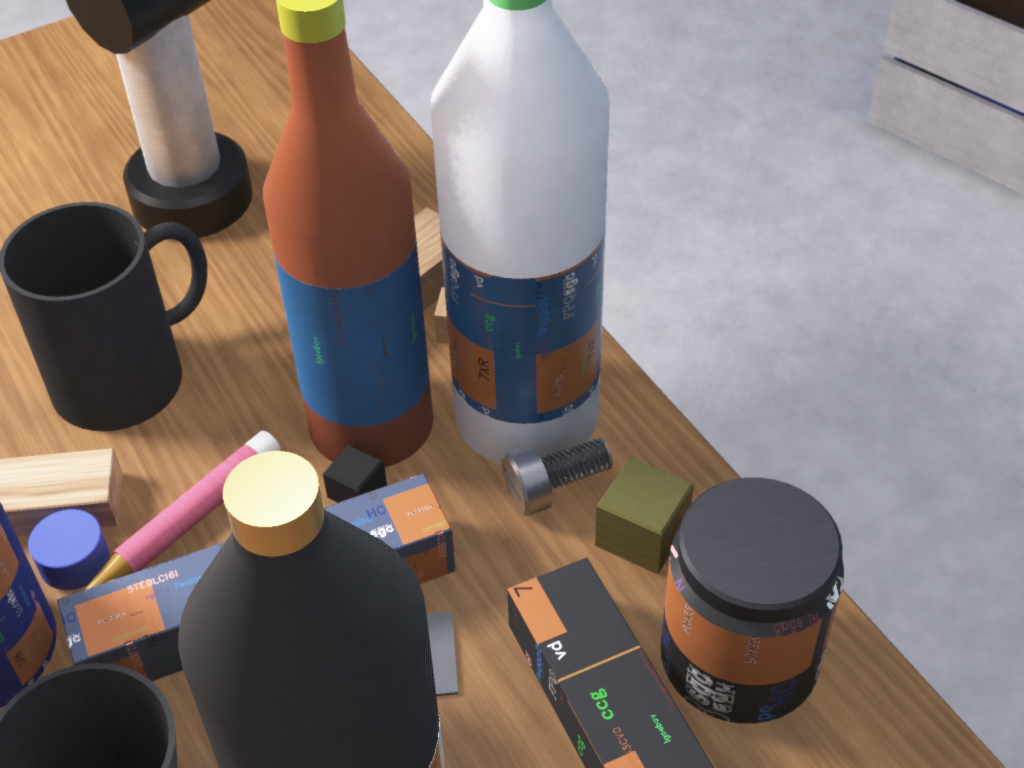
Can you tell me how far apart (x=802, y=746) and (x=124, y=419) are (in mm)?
438

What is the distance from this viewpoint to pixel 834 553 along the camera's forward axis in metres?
0.681

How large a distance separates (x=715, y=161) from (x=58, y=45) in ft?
4.252

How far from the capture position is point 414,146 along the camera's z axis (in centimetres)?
105.6

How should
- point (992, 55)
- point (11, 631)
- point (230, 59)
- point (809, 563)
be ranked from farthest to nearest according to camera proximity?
1. point (992, 55)
2. point (230, 59)
3. point (11, 631)
4. point (809, 563)

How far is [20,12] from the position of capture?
256.3cm

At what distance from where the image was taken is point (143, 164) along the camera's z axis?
0.995 m

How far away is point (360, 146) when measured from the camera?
707mm

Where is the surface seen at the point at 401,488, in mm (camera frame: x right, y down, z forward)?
(-61, 57, 797)

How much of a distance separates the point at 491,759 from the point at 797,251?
1496 mm

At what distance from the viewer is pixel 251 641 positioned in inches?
18.76

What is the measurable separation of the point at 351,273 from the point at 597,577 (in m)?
0.203

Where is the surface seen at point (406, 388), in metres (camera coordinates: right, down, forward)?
(-0.060, 0.003, 0.821)

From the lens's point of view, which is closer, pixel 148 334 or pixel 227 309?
pixel 148 334

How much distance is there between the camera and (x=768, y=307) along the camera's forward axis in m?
2.040

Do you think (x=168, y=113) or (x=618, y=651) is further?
(x=168, y=113)

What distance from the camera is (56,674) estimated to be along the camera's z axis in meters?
0.680
